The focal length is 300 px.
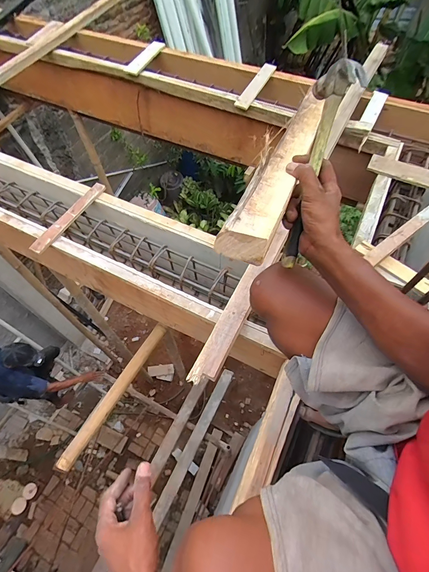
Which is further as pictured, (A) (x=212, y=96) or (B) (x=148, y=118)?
(B) (x=148, y=118)

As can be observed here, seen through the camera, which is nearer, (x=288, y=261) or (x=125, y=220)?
(x=288, y=261)

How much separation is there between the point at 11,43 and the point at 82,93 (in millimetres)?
395

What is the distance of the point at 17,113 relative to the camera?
223.7cm

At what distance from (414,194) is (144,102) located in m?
1.361

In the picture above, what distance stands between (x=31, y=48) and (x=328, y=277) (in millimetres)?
1958

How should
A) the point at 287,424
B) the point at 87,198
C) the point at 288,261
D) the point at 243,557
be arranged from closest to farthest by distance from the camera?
the point at 243,557 → the point at 288,261 → the point at 287,424 → the point at 87,198

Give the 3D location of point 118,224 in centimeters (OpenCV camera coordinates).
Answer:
(-36.5, -23.4, 112.7)

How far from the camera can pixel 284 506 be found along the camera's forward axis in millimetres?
330

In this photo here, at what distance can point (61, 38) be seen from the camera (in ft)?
5.149

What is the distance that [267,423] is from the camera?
694mm

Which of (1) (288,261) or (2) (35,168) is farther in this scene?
(2) (35,168)

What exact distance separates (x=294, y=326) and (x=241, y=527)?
0.283 meters

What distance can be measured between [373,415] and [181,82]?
1.567 m

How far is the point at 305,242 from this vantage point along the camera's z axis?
1.406 ft

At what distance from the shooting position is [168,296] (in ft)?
2.869

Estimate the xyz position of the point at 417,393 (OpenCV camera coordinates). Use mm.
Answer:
(278, 147, 404)

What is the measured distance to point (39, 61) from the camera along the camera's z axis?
1.618 m

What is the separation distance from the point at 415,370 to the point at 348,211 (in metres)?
2.564

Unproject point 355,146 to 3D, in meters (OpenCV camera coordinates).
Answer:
(0.622, -0.612, 1.301)

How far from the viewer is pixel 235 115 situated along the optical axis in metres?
1.395

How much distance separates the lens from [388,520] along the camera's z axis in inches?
13.77

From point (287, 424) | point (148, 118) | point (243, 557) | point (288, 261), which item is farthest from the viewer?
point (148, 118)
